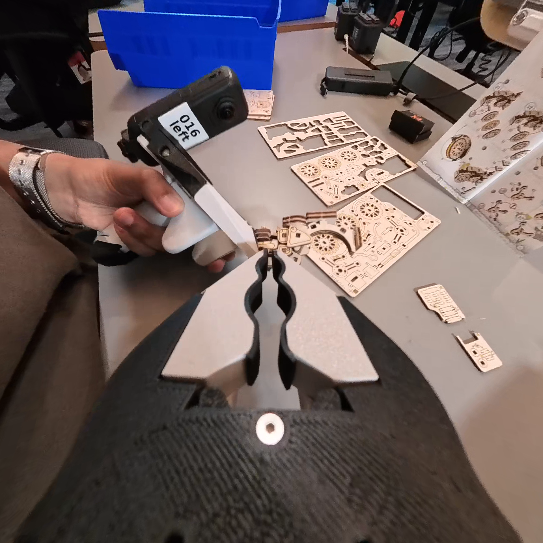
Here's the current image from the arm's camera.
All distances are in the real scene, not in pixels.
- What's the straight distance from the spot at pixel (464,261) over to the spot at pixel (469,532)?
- My estimate is 28.7 cm.
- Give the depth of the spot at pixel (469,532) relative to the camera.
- Maybe 3.7 cm.
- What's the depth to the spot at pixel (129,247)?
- 19.6 cm or so.
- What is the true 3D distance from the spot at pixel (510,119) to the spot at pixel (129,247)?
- The distance is about 41.3 cm.
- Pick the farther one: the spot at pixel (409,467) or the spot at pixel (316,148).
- the spot at pixel (316,148)
